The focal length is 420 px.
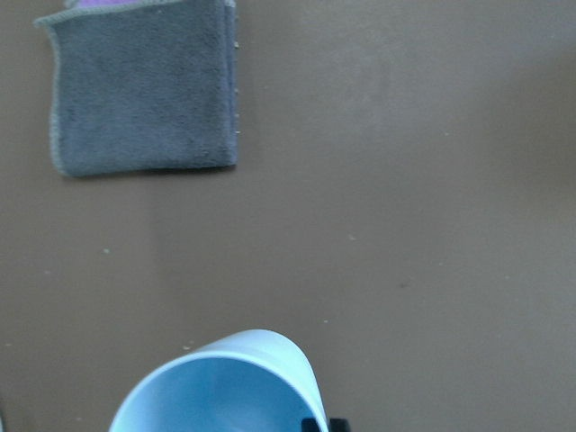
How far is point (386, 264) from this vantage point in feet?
0.88

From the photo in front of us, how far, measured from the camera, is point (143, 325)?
276 millimetres

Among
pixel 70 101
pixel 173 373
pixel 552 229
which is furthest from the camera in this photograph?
pixel 70 101

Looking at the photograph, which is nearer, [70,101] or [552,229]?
[552,229]

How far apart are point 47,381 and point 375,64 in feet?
1.01

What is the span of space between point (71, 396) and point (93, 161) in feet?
0.52

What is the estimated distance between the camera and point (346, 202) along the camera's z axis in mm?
273

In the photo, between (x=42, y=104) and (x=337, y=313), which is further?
(x=42, y=104)

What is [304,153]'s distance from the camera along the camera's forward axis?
279 mm

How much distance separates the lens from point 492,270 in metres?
0.26

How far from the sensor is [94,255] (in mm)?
284

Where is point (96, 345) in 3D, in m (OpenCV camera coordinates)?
(-0.129, 0.087, 0.278)

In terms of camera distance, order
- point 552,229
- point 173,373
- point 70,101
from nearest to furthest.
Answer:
point 173,373 < point 552,229 < point 70,101

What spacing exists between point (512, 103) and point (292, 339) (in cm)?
21.0

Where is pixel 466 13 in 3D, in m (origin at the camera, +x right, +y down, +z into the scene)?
(0.119, -0.135, 0.279)

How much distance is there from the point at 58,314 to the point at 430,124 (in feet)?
0.92

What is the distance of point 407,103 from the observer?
27.6cm

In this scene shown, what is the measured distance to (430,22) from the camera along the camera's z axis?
28.0 centimetres

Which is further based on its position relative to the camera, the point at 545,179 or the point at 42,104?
the point at 42,104

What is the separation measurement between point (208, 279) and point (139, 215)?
65mm

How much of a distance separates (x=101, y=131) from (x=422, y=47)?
0.22 metres

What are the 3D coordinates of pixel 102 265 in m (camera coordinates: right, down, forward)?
(-0.127, 0.035, 0.283)

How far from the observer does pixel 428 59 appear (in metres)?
0.28
